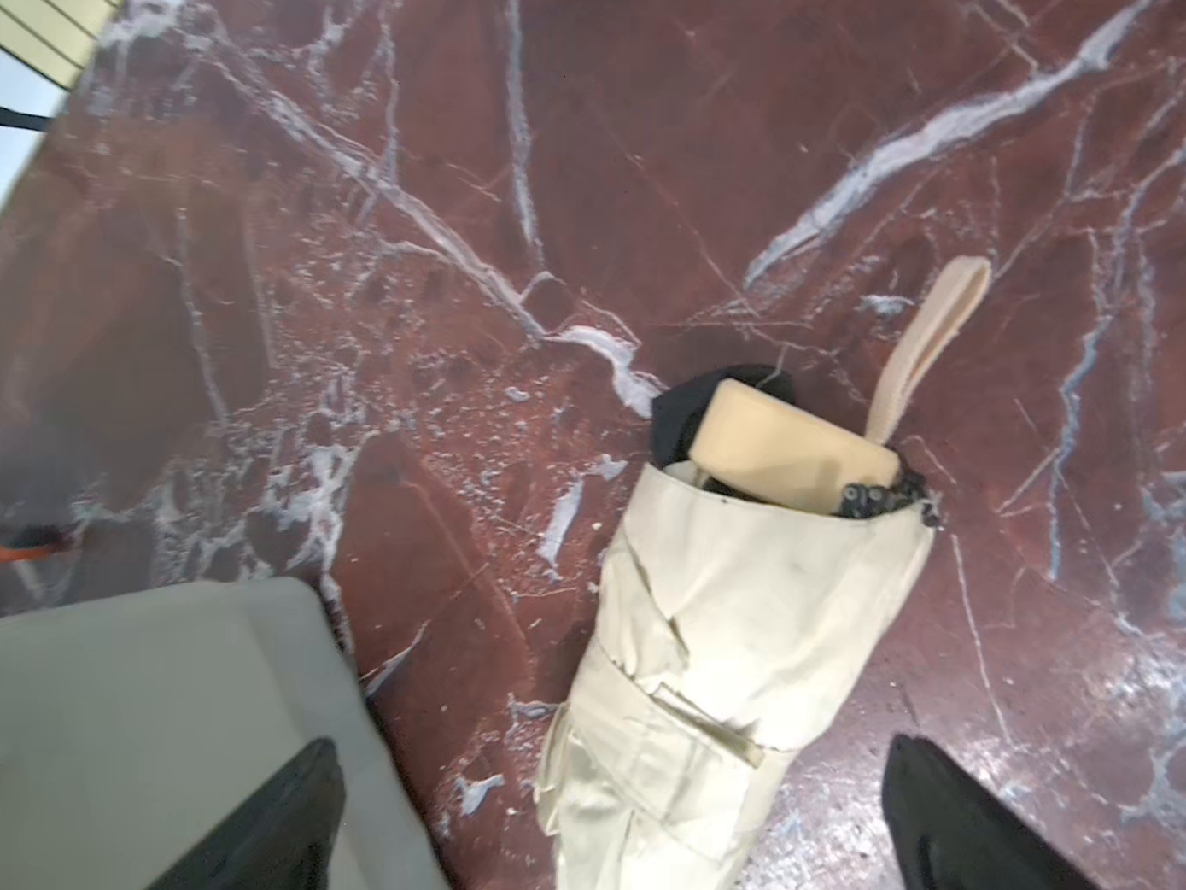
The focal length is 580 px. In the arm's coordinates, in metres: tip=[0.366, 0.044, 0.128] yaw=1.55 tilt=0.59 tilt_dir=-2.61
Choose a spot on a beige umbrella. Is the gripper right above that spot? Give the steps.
Beige umbrella: pixel (716, 671)
Going straight down, the gripper lands at: (696, 652)
Error right in the image: about 0.005 m
Error up in the image: about -0.004 m
Image right, in the arm's axes = (cos(yaw), sin(yaw)) = (cos(1.55), sin(1.55)) = (0.021, 1.000)
Image up, in the arm's axes = (-sin(yaw), cos(yaw)) = (-1.000, 0.021)
Move = error right * image right + error up * image up = 0.005 * (0.021, 1.000) + (-0.004) * (-1.000, 0.021) = (0.004, 0.005) m
Goal = tip + move = (0.366, 0.044) + (0.004, 0.005) = (0.370, 0.049) m
Length of the move = sqrt(0.004^2 + 0.005^2) = 0.006 m
Lined up (within 0.02 m)? 0.006 < 0.02, so yes
